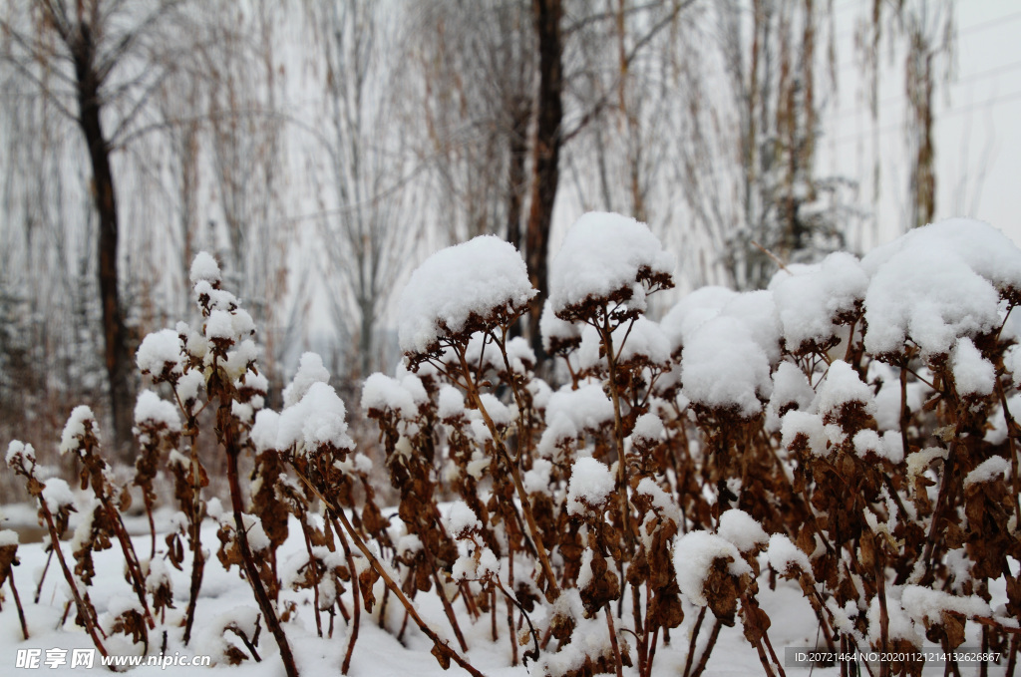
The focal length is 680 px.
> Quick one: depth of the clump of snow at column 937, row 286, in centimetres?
56.9cm
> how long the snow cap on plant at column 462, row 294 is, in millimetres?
129mm
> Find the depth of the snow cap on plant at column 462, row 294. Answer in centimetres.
59.9cm
